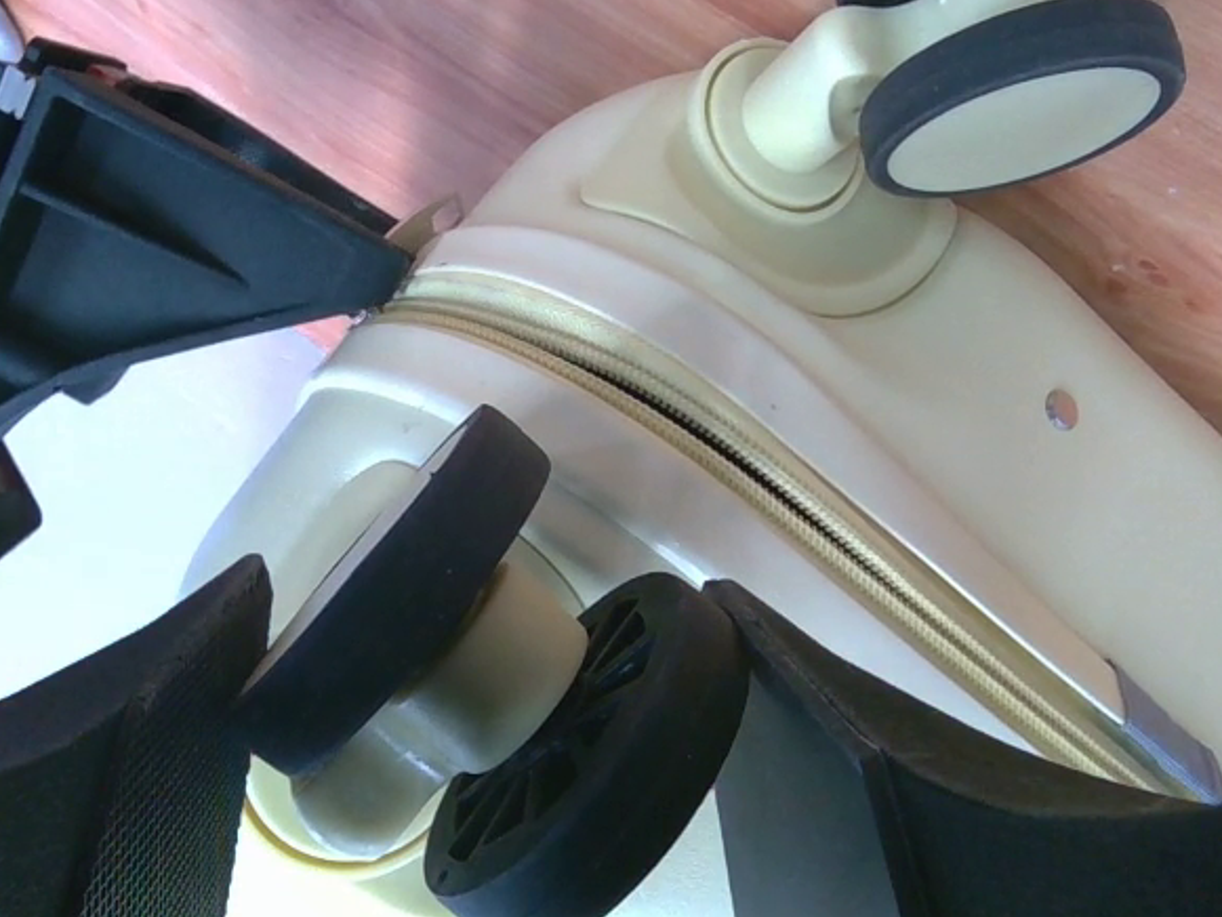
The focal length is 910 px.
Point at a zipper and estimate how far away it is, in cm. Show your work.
Pixel: (484, 308)
Edges: (427, 274), (1117, 725)
Span in pixels = sqrt((1117 - 427)^2 + (725 - 274)^2) = 824 px
True span ≈ 17.8 cm
Depth = focal length * true span / span in pixels = 910 * 17.8 / 824 = 19.7 cm
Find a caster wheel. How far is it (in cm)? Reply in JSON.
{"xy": [552, 833], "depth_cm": 9.9}
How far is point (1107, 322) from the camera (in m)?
0.256
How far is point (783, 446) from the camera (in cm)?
18.6
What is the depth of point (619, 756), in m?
0.101
